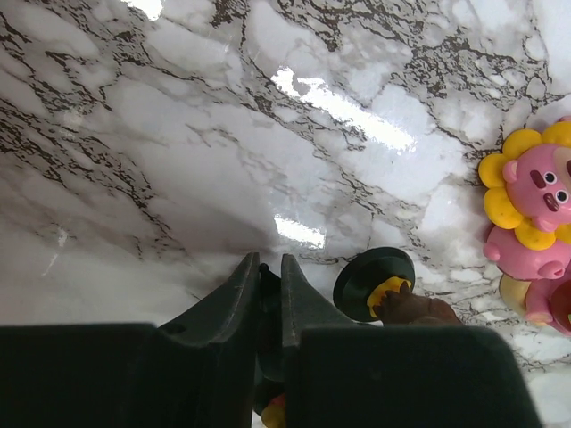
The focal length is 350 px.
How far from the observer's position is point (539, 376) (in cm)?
27.9

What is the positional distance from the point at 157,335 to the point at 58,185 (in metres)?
0.11

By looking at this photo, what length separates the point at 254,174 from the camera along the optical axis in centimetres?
14.3

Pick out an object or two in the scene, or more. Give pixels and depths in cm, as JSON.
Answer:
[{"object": "pink pig toy", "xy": [533, 201], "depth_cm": 15.1}, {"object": "brown-haired figurine", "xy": [393, 299], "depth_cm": 16.0}]

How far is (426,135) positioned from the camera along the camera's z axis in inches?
6.15

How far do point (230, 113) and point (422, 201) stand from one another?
4.00 inches

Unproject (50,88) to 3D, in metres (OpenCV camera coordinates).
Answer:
(-0.077, -0.042, 0.112)

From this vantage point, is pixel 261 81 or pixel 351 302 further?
pixel 351 302

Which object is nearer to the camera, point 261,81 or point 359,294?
point 261,81

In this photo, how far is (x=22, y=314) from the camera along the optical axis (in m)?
0.14

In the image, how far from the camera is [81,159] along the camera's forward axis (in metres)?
0.12

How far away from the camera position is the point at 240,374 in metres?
0.08

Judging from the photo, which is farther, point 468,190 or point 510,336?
point 510,336

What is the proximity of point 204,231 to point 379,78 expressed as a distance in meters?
0.10

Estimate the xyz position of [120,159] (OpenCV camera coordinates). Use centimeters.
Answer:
(-6.1, -2.2, 12.7)

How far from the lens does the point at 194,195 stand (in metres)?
0.14

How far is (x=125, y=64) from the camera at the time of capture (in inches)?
4.52

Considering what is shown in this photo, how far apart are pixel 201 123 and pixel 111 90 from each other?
0.102 ft
